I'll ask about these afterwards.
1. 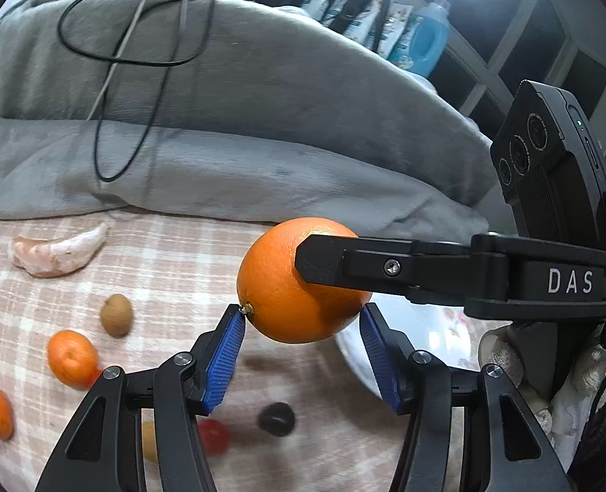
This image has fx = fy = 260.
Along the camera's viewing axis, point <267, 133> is 243 millimeters out.
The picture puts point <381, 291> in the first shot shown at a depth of 82 millimeters.
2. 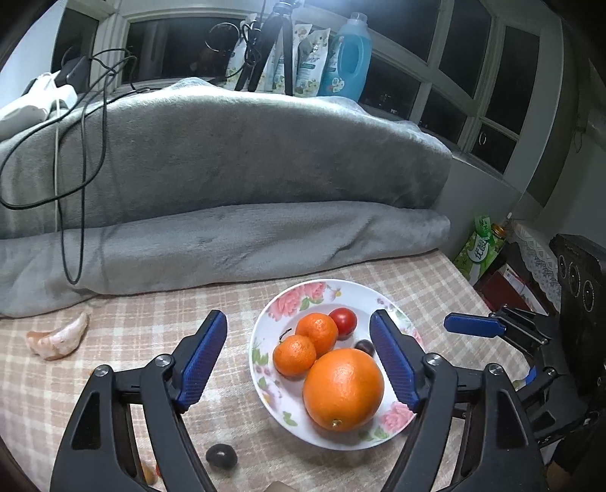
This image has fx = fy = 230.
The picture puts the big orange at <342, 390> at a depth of 135 millimeters.
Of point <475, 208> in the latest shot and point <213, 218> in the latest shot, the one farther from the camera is point <475, 208> in the latest shot.
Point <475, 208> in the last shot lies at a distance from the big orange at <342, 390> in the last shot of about 674 millimeters.
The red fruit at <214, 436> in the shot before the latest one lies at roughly 107 millimeters from the camera.
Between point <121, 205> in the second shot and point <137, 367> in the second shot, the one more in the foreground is point <137, 367> in the second shot.
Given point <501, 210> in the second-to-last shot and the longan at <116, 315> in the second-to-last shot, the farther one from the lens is point <501, 210> in the second-to-last shot.
